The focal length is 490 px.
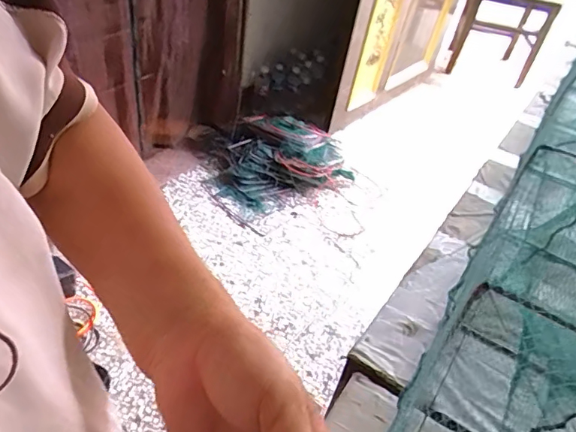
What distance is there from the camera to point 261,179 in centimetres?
180.1

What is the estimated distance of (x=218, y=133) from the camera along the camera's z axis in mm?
1941

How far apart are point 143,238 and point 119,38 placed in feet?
4.520

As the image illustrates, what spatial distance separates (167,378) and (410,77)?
2.474 meters

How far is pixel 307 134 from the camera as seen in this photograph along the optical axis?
6.195 ft

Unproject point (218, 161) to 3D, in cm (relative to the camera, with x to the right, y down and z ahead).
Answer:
(-26.6, -20.5, 183.9)

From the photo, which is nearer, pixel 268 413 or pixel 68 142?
pixel 268 413

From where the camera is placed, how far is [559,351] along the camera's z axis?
1.923 feet

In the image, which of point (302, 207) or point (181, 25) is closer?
point (181, 25)

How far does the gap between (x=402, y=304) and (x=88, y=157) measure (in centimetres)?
50.5

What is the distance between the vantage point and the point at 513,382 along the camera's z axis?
1.953 ft

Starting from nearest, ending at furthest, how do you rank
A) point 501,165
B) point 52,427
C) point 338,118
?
point 52,427
point 501,165
point 338,118

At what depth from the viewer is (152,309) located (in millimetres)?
244

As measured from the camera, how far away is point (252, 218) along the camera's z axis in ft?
5.645

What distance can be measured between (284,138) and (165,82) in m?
0.487

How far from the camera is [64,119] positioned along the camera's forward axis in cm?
28.1

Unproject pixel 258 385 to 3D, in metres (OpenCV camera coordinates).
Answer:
(-0.012, 0.070, 0.201)

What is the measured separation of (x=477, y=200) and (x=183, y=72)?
114.3 centimetres

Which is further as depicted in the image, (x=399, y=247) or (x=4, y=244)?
(x=399, y=247)

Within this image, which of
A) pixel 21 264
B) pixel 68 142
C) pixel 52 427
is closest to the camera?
pixel 52 427

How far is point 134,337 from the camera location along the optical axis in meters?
0.247

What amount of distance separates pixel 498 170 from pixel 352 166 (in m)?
1.087

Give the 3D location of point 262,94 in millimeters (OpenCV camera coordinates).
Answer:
(-113, -532, 2138)
